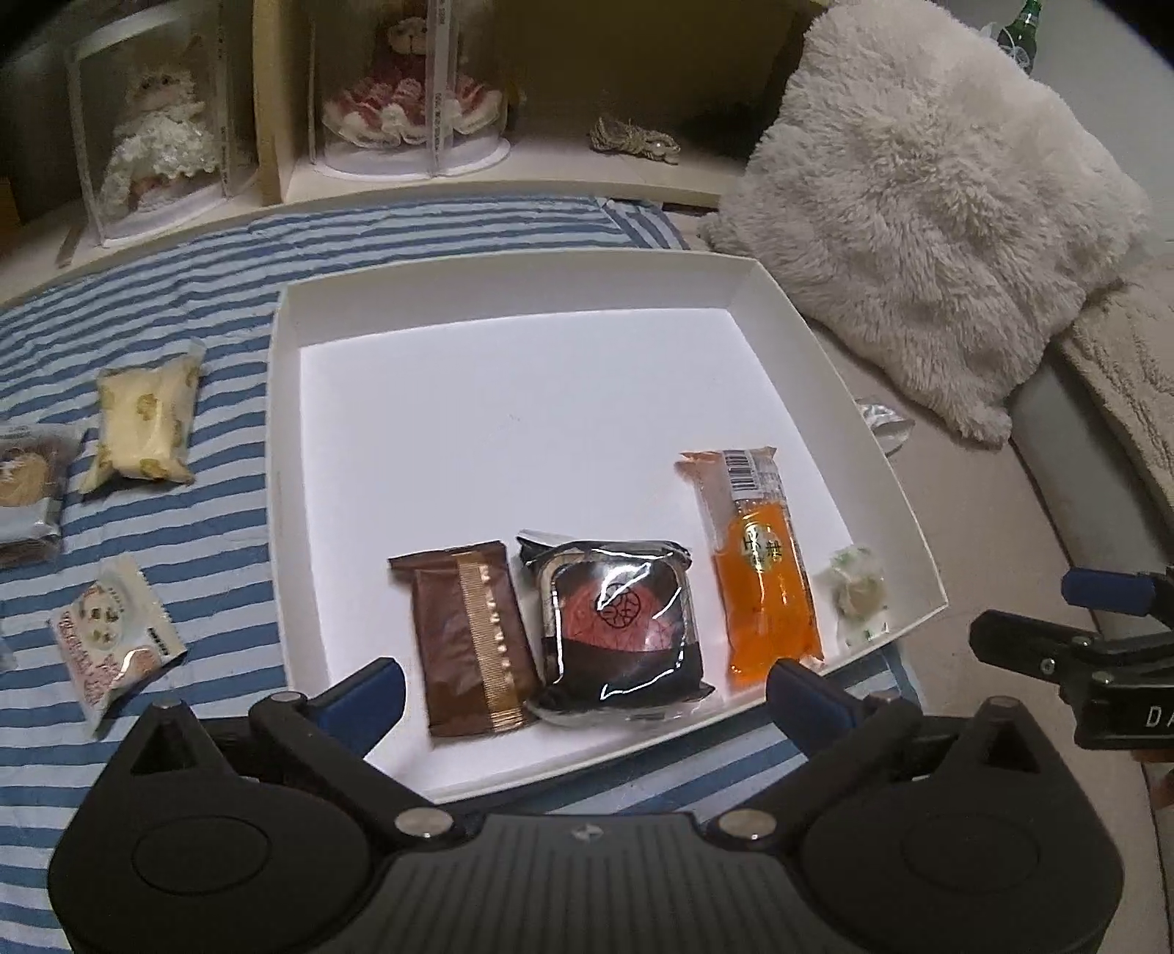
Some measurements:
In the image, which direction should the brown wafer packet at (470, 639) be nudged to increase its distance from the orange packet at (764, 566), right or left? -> Left.
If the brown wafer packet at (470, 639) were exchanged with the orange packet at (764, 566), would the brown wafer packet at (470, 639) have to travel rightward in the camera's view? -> Yes.
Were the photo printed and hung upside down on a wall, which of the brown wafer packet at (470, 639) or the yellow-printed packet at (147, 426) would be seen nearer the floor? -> The yellow-printed packet.
